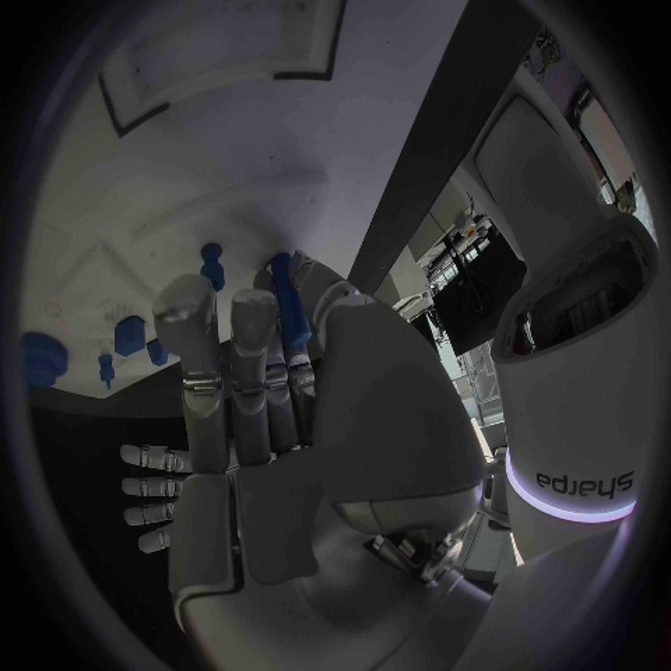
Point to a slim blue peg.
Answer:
(285,299)

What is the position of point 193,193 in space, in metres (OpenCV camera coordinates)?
(-0.063, -0.052, 0.064)

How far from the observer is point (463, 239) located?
78.9 cm

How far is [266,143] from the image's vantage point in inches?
2.48

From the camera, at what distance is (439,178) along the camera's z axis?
12.7cm

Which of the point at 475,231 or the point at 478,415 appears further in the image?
the point at 478,415

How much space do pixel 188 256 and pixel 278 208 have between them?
55mm

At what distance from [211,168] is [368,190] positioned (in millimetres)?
95

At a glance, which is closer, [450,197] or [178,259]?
[178,259]

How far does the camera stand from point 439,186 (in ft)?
0.45

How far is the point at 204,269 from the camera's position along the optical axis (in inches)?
3.20

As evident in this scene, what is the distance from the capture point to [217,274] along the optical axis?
0.08 meters

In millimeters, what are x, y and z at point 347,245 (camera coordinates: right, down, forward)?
(15, -62, 156)

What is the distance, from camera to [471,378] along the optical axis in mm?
2543

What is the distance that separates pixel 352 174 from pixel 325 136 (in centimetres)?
3.0

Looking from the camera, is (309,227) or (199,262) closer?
(199,262)

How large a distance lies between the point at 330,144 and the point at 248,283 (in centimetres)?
9.5

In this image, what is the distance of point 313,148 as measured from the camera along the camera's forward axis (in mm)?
74
